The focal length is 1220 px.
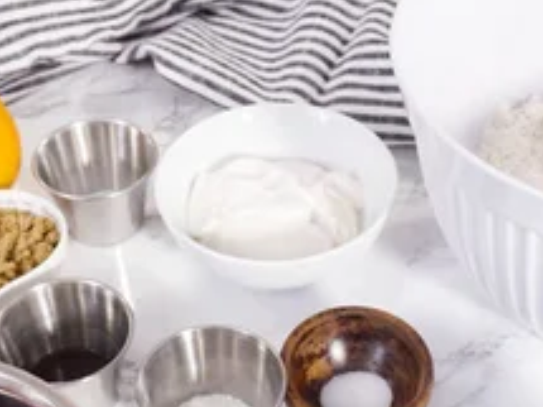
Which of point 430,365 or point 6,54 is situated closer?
point 430,365

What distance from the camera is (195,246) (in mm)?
739

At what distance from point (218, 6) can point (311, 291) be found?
0.99 feet

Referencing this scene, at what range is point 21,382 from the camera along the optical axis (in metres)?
0.61

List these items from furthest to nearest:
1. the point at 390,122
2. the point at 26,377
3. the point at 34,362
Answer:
the point at 390,122, the point at 34,362, the point at 26,377

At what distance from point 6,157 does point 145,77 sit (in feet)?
0.58

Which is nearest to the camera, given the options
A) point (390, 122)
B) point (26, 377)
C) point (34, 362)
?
point (26, 377)

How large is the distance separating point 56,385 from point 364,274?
217 mm

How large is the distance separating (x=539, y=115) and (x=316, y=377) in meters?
0.22

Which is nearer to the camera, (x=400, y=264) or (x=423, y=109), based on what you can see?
(x=423, y=109)

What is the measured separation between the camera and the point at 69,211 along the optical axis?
31.5 inches

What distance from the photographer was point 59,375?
711 millimetres

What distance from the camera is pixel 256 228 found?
77 centimetres

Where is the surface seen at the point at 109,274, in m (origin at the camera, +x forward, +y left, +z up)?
(0.80, 0.11, -0.05)

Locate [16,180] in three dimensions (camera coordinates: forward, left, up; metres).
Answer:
(0.85, 0.18, 0.02)

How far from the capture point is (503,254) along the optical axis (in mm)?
658

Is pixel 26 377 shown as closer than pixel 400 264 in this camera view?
Yes

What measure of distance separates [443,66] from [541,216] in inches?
7.1

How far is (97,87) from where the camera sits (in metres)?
0.94

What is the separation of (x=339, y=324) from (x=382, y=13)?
30 centimetres

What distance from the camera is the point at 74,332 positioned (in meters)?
0.73

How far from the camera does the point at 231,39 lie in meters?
0.94

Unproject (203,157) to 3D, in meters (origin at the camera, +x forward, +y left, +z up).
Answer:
(0.82, 0.05, 0.03)
